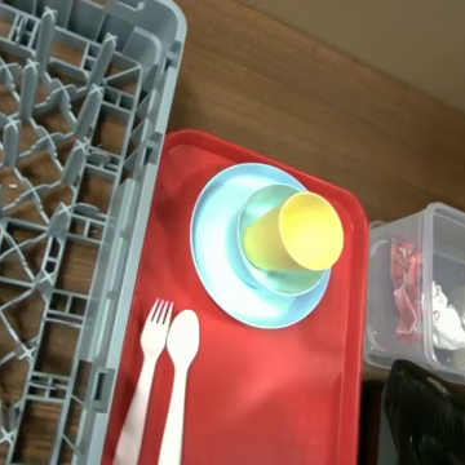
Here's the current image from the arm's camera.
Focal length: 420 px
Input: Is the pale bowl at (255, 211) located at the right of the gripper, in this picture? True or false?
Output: true
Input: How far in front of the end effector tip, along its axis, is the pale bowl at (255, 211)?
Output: About 33.1 cm.
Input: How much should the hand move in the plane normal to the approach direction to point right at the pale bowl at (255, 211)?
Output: Right 7.1 cm / down 9.9 cm.
